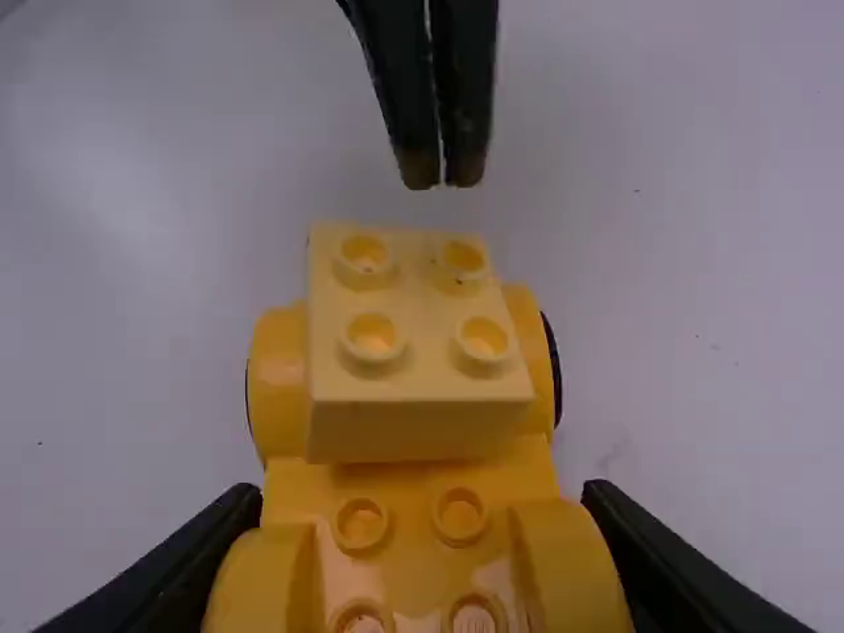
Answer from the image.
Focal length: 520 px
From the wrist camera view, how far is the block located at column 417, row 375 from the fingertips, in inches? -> 1.3
